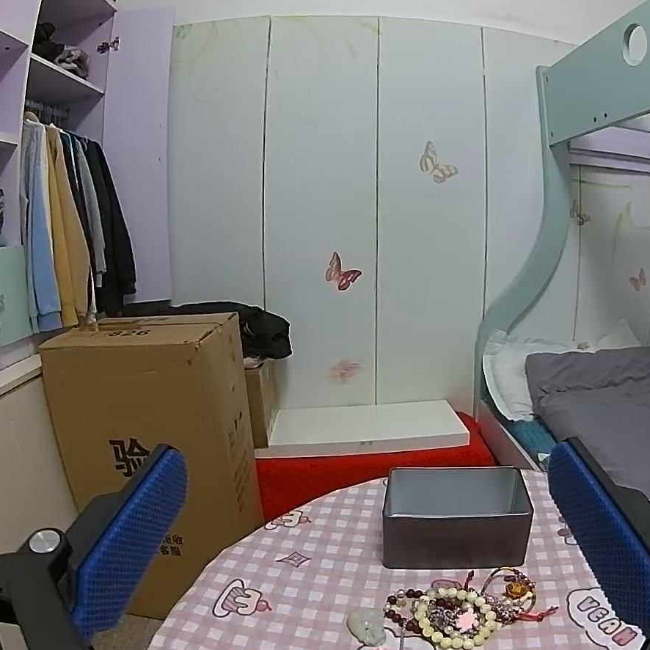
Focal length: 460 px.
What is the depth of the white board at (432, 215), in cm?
166.6
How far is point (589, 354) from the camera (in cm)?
142.5
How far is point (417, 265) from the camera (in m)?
1.59
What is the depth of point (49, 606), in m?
0.05
